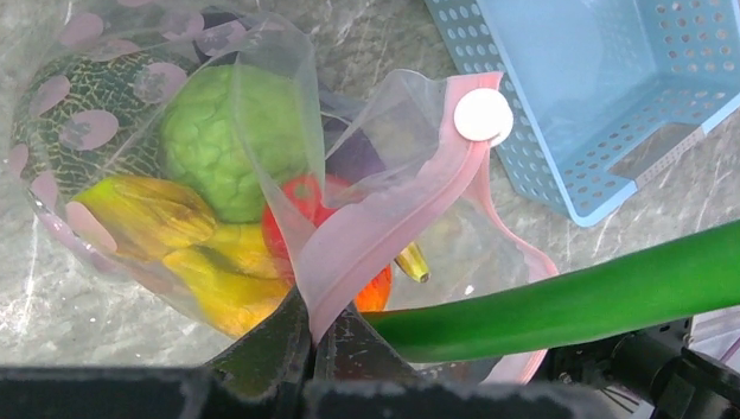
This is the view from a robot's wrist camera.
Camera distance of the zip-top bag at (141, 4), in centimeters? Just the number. 33
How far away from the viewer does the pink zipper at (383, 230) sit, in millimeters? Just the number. 125
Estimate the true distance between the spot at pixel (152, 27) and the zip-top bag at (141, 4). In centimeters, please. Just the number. 2
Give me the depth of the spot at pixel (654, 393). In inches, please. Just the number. 20
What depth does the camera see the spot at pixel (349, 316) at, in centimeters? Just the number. 11
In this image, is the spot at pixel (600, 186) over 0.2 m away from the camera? yes
